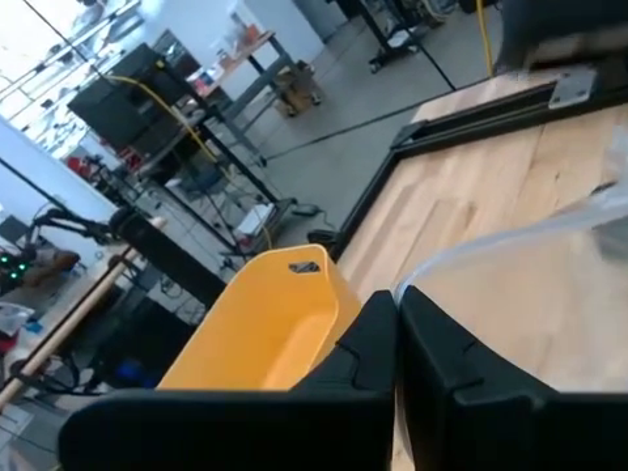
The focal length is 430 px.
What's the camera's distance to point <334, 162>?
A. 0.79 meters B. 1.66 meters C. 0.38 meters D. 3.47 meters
D
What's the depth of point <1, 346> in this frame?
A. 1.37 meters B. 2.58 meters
B
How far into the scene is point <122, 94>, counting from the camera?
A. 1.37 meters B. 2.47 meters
B
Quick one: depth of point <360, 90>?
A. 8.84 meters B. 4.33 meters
B
